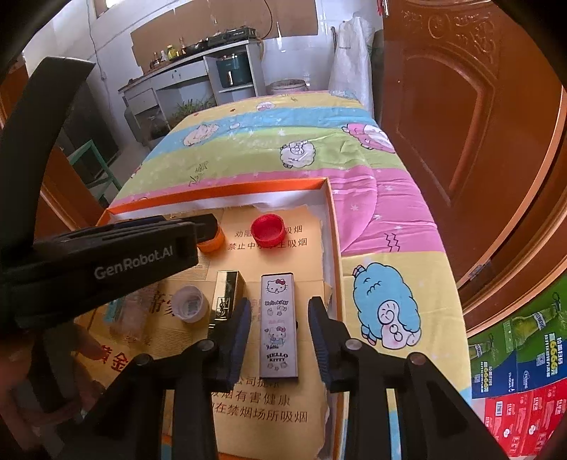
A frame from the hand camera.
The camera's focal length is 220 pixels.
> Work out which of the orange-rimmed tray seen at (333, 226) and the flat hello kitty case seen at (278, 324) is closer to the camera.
The flat hello kitty case
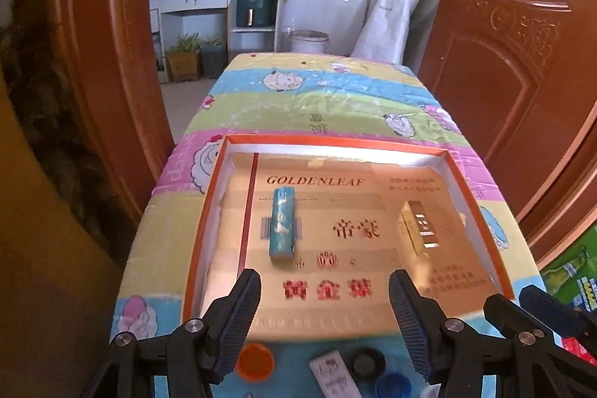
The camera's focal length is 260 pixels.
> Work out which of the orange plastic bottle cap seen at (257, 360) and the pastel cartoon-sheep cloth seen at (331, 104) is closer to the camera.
The orange plastic bottle cap
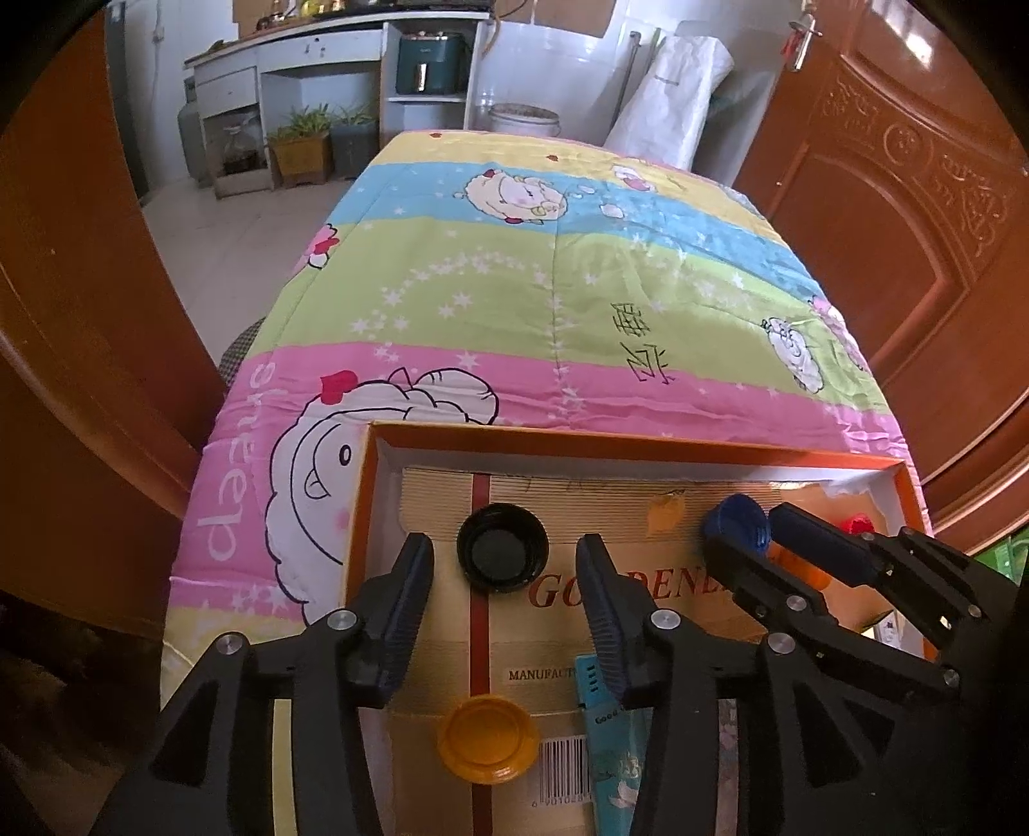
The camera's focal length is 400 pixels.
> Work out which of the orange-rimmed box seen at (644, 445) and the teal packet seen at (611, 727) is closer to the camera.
The teal packet
